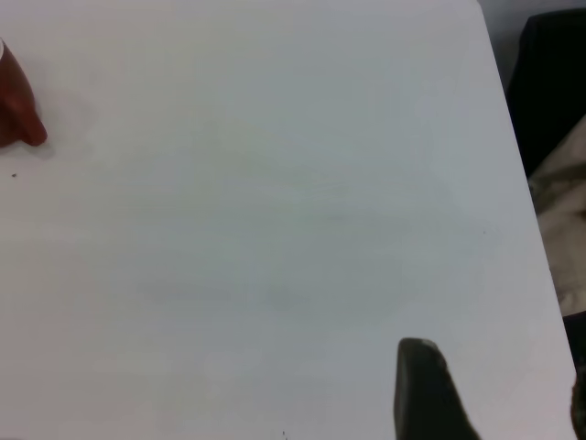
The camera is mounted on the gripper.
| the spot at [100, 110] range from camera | 58.2 centimetres |
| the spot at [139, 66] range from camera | 61.7 centimetres |
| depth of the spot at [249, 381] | 45.3 centimetres |
